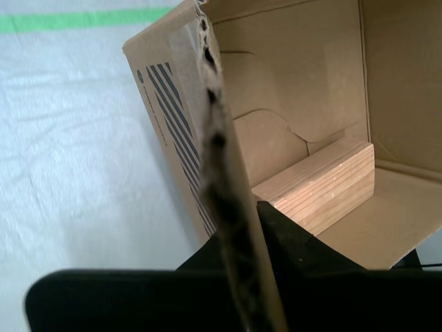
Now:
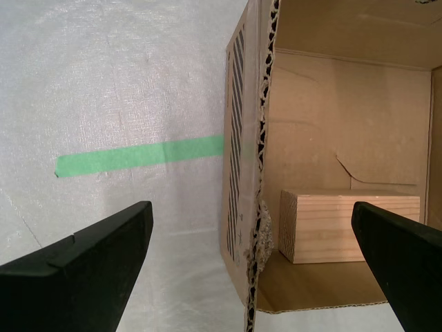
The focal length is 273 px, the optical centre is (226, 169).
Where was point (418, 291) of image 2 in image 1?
on the gripper
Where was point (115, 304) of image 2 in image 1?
on the gripper
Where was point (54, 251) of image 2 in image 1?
on the gripper
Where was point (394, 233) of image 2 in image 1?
on the gripper
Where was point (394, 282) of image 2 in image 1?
on the gripper
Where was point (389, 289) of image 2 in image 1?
on the gripper
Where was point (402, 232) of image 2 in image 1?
on the gripper
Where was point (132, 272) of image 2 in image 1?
on the gripper
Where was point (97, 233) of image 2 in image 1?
on the gripper
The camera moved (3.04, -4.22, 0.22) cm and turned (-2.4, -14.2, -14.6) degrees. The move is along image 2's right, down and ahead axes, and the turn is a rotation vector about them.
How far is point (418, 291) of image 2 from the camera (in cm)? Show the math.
Same point in image 1: it moves with the camera, so can't triangulate
Depth by eye ≈ 7.4 cm
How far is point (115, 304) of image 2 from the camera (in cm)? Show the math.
Same point in image 1: it moves with the camera, so can't triangulate
Depth by eye ≈ 7.9 cm
